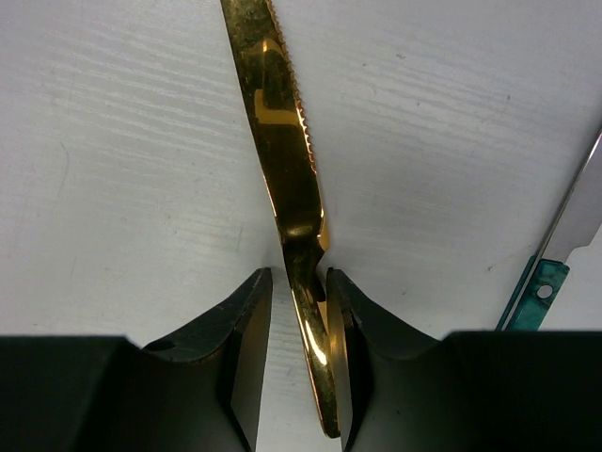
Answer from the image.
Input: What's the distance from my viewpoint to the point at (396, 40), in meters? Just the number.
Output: 0.118
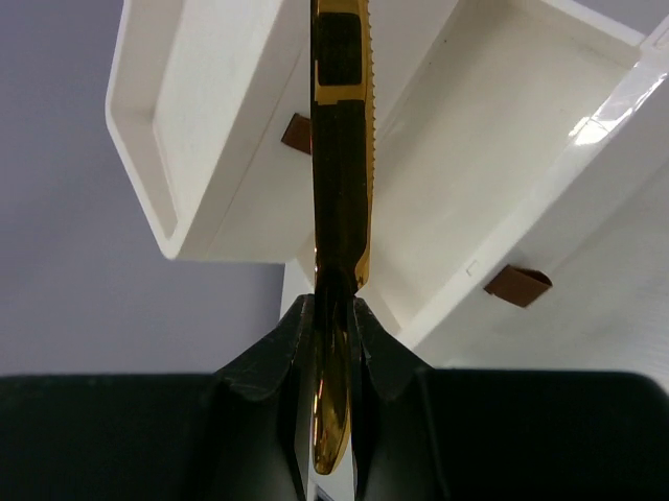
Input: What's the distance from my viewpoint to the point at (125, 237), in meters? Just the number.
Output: 0.542
